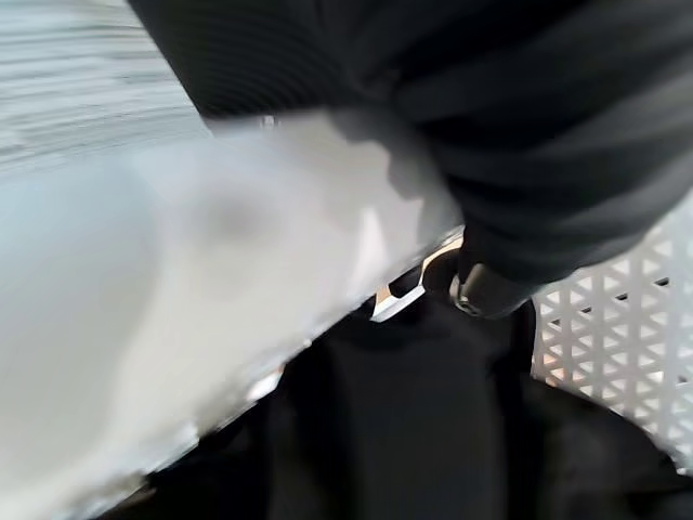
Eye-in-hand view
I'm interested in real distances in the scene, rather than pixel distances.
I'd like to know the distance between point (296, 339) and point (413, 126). 52 millimeters
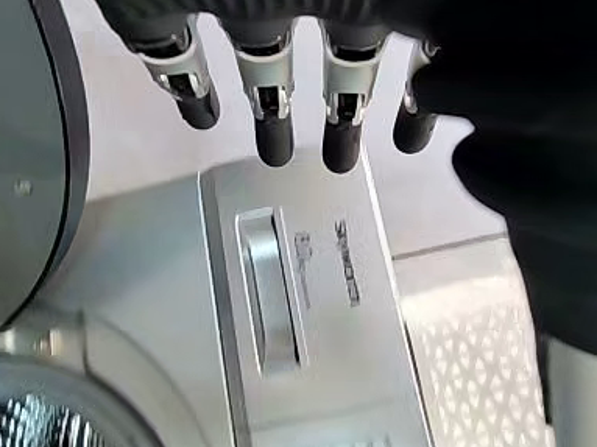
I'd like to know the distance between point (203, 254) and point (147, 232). 53 millimeters
